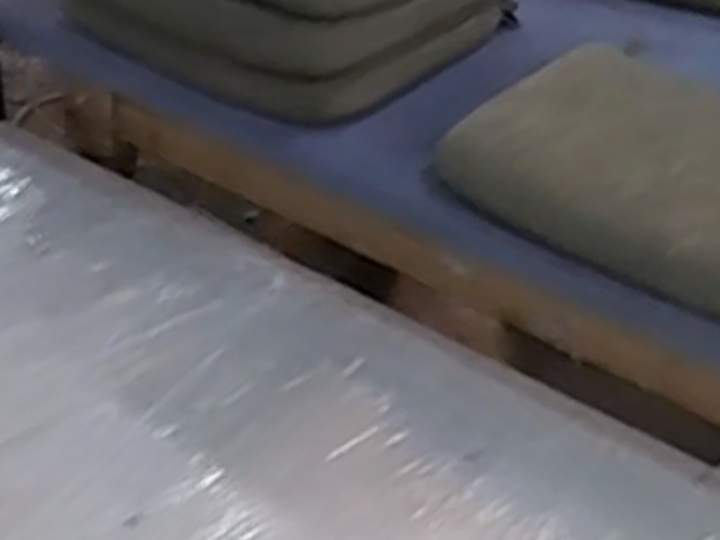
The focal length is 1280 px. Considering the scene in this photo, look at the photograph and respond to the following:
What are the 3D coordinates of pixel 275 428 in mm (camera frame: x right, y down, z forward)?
(-81, 149, 1237)

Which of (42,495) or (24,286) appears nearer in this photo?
(42,495)

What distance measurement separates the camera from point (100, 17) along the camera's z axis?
1.563m

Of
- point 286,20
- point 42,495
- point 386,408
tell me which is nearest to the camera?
point 42,495

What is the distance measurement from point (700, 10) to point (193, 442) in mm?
1036

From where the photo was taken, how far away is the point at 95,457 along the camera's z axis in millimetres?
1176

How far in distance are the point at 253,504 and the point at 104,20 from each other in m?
0.696

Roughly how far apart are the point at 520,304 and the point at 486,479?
24.4 centimetres

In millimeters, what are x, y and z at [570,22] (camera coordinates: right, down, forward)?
(292, -343, 1754)

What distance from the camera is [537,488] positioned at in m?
1.209

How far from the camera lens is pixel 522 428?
4.184 feet

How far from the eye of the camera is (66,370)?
1.247 meters

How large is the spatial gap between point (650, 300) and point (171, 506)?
506 mm

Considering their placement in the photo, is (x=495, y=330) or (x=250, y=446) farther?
(x=495, y=330)

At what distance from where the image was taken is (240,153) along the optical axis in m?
1.540

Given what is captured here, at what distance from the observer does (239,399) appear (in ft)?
4.139

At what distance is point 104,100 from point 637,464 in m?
0.803

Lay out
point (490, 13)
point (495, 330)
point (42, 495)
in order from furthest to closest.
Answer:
point (495, 330) → point (490, 13) → point (42, 495)

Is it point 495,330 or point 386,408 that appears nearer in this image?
point 386,408

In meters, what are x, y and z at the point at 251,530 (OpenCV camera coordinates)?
(-0.094, 0.224, 1.135)

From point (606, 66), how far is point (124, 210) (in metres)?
0.603

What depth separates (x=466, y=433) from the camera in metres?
1.255

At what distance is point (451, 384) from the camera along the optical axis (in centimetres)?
131.4
